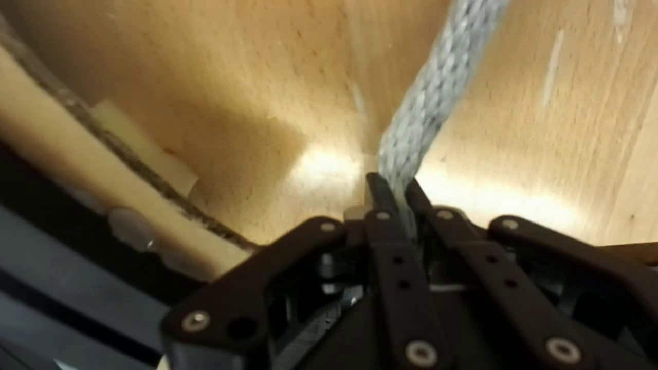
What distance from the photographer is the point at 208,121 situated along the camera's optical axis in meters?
0.188

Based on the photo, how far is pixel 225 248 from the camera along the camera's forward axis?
16.2cm

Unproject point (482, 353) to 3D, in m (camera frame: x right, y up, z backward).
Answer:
(0.031, -0.034, -0.076)

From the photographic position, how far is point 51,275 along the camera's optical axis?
14.4 cm

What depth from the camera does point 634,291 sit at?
0.092m

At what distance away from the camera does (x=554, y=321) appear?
2.90 inches

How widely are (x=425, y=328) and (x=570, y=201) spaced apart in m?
0.169

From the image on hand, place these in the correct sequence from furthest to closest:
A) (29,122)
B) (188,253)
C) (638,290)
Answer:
(188,253)
(29,122)
(638,290)

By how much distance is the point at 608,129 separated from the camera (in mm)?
179

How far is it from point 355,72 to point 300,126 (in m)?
0.038

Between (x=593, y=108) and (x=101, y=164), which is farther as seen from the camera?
(x=593, y=108)

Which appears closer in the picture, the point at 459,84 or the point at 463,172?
the point at 459,84

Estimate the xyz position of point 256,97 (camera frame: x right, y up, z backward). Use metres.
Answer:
(-0.035, 0.043, -0.180)

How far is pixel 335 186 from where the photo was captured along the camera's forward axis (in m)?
0.205

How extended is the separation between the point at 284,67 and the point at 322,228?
0.089m

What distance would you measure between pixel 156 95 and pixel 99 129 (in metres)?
0.056

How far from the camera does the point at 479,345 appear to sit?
0.078 m

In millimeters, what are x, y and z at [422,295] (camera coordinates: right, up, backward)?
(20, -24, -83)

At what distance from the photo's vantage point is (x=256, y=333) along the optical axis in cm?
8.7

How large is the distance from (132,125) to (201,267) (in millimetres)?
83

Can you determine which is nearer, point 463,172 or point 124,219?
point 124,219

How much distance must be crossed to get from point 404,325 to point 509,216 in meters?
0.070

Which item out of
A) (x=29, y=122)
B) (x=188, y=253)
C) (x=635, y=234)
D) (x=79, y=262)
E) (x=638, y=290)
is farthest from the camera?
(x=635, y=234)
